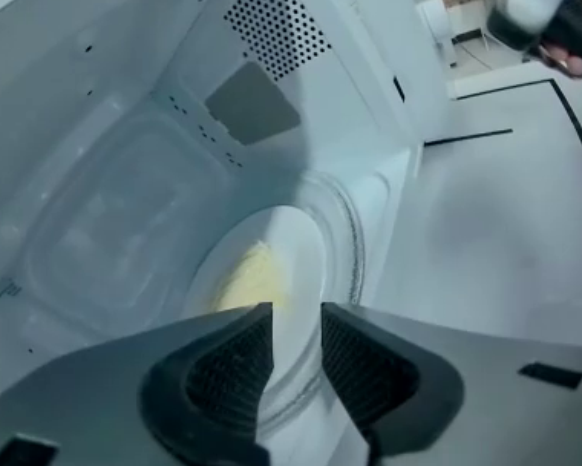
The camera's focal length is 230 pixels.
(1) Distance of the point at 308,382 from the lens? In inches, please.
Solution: 4.4 in
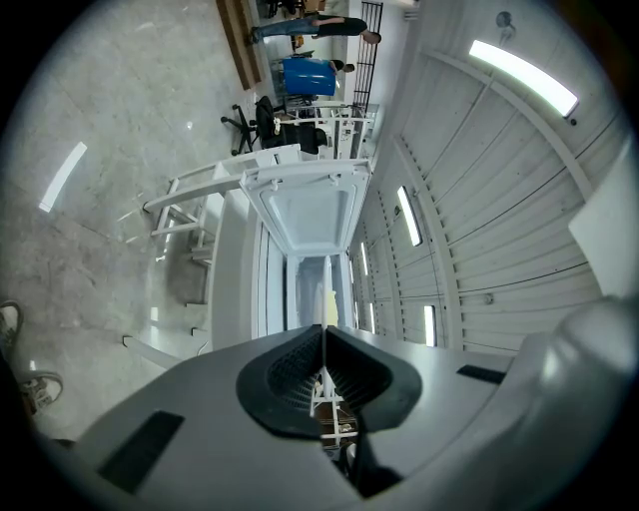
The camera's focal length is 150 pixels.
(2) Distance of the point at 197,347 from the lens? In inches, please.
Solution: 30.1 in
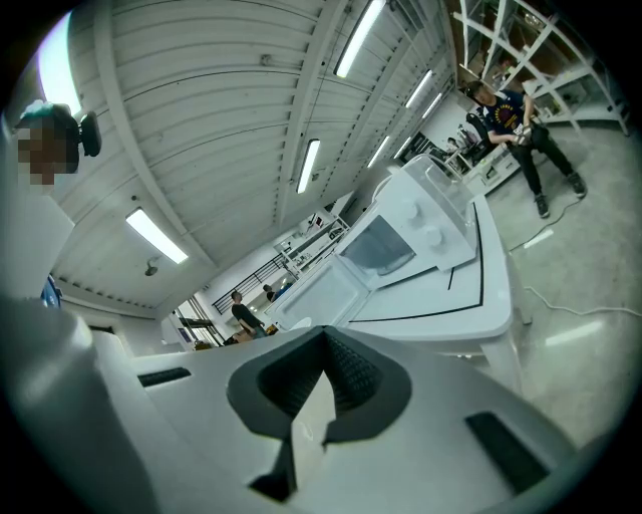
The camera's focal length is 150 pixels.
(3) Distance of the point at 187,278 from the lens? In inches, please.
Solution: 97.6 in
